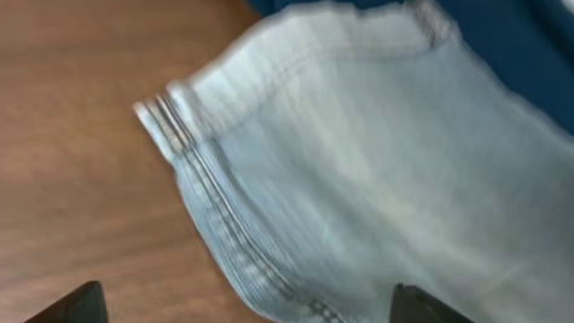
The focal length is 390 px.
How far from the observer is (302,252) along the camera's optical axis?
0.189 meters

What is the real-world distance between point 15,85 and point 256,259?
0.165 metres

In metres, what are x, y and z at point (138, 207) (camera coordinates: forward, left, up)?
(0.191, 0.074, -0.023)

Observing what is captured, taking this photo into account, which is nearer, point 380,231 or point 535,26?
point 380,231

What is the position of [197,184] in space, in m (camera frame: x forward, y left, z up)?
(0.194, 0.045, -0.011)

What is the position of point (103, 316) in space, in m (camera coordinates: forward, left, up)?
(0.090, 0.043, -0.037)

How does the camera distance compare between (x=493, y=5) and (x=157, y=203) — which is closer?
(x=157, y=203)

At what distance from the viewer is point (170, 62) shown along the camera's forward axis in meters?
0.228

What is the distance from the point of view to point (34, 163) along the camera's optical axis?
19.1 centimetres

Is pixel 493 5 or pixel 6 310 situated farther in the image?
pixel 493 5

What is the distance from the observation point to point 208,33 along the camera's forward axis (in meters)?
0.241

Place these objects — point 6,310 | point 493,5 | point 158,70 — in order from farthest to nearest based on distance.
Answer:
point 493,5
point 158,70
point 6,310

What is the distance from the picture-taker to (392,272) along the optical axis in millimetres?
188

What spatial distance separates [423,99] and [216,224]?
126 mm

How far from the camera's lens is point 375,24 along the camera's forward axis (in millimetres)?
231

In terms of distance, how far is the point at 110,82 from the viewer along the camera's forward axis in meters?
0.216

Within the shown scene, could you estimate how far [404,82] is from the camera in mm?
216

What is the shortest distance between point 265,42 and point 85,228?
13.2 centimetres

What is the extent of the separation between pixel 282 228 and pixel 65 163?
116 mm

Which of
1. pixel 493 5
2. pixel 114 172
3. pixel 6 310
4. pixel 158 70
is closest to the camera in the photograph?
pixel 6 310

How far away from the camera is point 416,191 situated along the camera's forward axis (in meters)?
0.191

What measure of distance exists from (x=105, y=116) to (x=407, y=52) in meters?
0.173

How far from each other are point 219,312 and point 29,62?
0.577 ft
